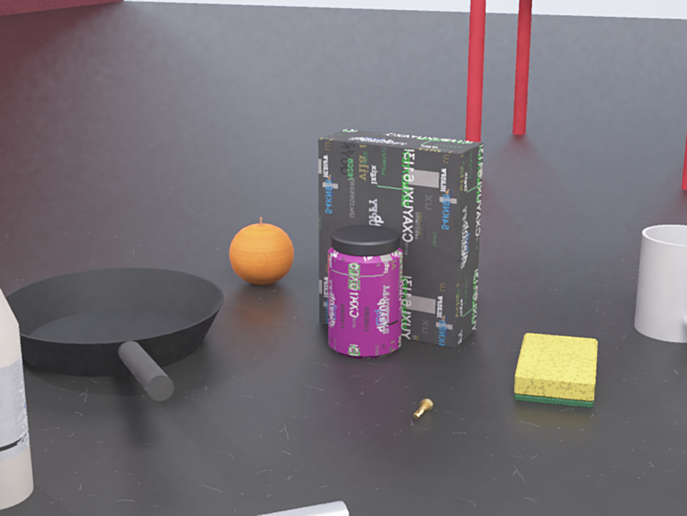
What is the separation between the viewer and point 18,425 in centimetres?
83.8

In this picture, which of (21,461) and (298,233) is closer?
(21,461)

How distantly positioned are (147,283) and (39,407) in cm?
28.0

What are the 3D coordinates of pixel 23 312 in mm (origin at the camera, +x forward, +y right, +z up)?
(1192, -349, -59)

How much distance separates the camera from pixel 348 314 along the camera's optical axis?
111.2cm

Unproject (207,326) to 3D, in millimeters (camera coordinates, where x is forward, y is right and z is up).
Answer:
(1131, -141, -71)

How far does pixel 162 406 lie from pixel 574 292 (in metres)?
0.558

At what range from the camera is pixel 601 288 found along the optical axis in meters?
1.347

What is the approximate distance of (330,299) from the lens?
1129mm

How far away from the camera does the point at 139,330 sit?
1195 mm

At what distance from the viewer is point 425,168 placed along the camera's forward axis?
1.118m

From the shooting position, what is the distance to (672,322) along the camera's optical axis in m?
1.171

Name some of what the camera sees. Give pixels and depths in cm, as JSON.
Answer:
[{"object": "box", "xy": [424, 217], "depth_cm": 113.4}, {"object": "pan", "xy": [115, 318], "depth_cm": 123.1}]

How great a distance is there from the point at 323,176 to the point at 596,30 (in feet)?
11.625

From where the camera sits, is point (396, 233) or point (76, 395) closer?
point (76, 395)

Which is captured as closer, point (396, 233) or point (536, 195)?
point (396, 233)

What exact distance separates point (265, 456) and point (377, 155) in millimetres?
363

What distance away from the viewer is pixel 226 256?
1.469 m
